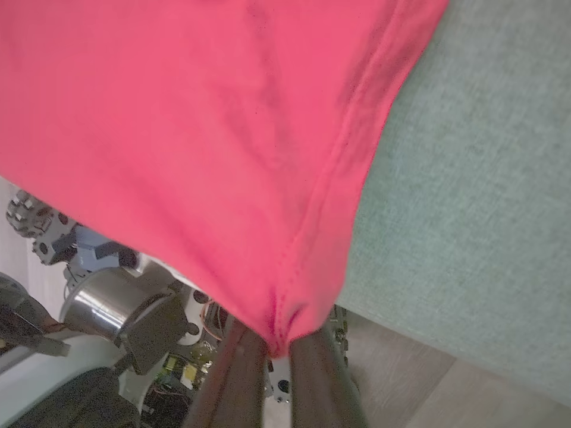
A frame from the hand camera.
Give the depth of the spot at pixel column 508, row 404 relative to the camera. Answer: 18.4 in.
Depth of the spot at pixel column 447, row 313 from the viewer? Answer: 6.1 in.
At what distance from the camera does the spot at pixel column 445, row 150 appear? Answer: 5.1 in.
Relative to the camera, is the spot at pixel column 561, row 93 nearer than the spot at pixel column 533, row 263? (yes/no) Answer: Yes.
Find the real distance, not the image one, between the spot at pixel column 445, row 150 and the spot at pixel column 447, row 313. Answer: 3.4 in.
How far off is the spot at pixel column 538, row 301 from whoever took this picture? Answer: 5.4 in.
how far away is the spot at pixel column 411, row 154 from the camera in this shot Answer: 5.3 in.
